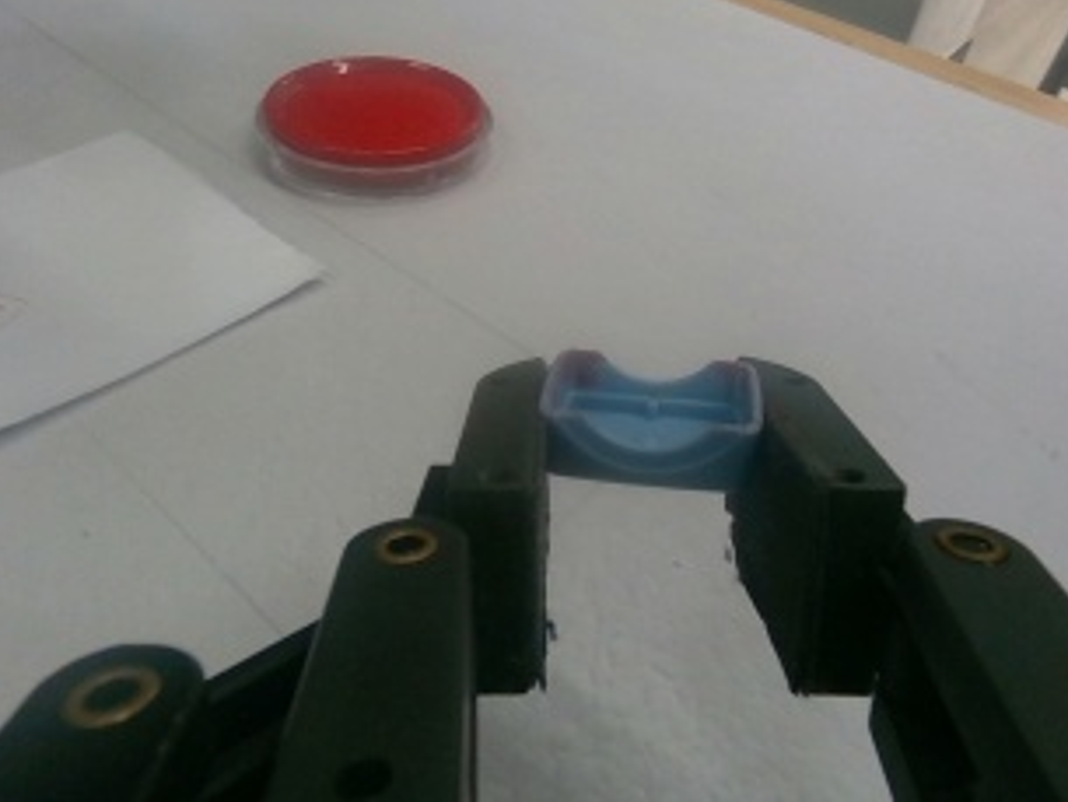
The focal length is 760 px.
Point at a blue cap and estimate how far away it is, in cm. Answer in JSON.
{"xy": [649, 422], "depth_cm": 8.1}
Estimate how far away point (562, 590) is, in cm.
15.6
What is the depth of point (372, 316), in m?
0.208
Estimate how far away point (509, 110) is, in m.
0.302
